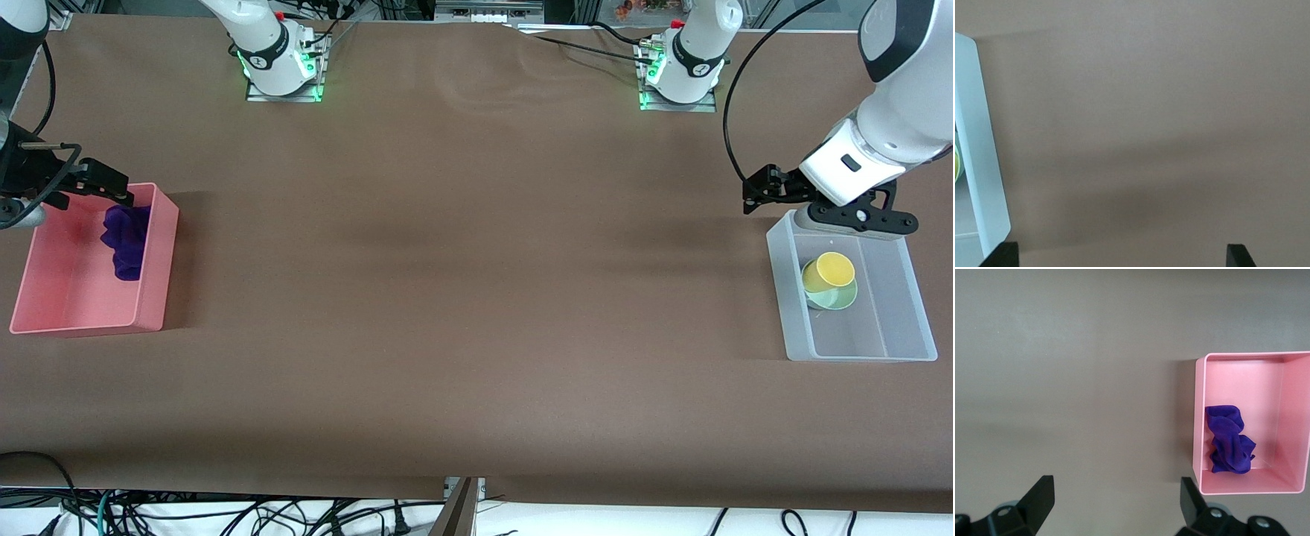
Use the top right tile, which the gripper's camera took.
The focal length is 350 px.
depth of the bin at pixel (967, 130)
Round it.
Approximately 45 centimetres.
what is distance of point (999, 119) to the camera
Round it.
The camera is 54 centimetres from point (999, 119).
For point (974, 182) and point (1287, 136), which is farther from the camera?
Point (1287, 136), I'd say.
